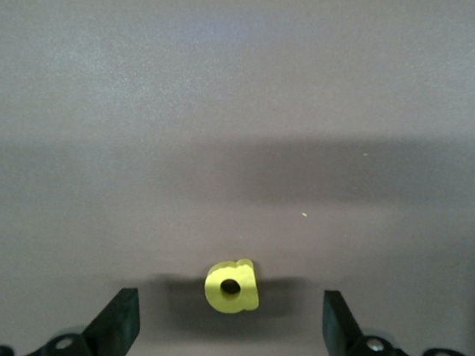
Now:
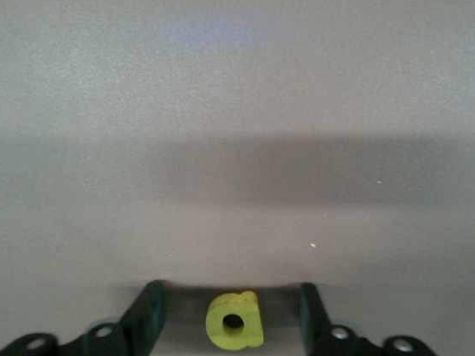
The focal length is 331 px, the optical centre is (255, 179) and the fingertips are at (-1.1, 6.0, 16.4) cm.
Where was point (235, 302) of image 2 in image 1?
[232, 267]
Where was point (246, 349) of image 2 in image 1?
[243, 313]
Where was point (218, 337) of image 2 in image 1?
[216, 301]
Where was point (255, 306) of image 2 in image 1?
[251, 271]
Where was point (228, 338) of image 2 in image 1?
[226, 302]
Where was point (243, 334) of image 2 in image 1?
[239, 298]
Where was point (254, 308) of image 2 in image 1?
[249, 273]
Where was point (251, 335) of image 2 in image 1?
[247, 299]
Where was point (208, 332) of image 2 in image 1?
[206, 296]
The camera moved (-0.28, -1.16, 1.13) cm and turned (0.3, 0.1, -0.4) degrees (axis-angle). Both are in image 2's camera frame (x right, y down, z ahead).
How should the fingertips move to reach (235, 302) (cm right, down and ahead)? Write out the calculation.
Same point in image 1: (232, 267)
Lens distortion: small
Without the rotation = (232, 267) rotated by (-0.3, -0.1, 0.4) degrees = (231, 269)
Parallax in y = 269 - 302 = -33 px
Pixels from centre = 269 - 179 = 90 px
Depth = (focal length * move down - pixels from centre * move ahead) / parallax = (331 * (-1.16) - 90 * 1.13) / (-33) = (-383.96 - 101.7) / (-33) = -485.66 / (-33) = 14.7 cm
Right of the camera = (x - centre x) * depth / focal length = (235 - 255) * 14.7 / 331 = -0.9 cm
Down from the camera = (y - centre y) * depth / focal length = (302 - 179) * 14.7 / 331 = 5.5 cm
Offset = (right, down, depth) - fingertips = (-0.9, 5.5, 14.7) - (-1.1, 6.0, 16.4) = (0.2, -0.5, -1.7) cm
Between the fingers? yes
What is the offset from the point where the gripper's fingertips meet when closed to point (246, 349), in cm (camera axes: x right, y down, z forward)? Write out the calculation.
Same point in image 1: (243, 313)
Lens distortion: small
Without the rotation = (243, 313) rotated by (-0.3, -0.1, 0.4) degrees = (241, 315)
Parallax in y = 315 - 349 = -34 px
Pixels from centre = 315 - 179 = 136 px
Depth = (focal length * move down - pixels from centre * move ahead) / parallax = (331 * (-1.16) - 136 * 1.13) / (-34) = (-383.96 - 153.68) / (-34) = -537.64 / (-34) = 15.8 cm
Right of the camera = (x - centre x) * depth / focal length = (246 - 255) * 15.8 / 331 = -0.4 cm
Down from the camera = (y - centre y) * depth / focal length = (349 - 179) * 15.8 / 331 = 8.1 cm
Offset = (right, down, depth) - fingertips = (-0.4, 8.1, 15.8) - (-1.1, 6.0, 16.4) = (0.7, 2.1, -0.6) cm
Between the fingers? no
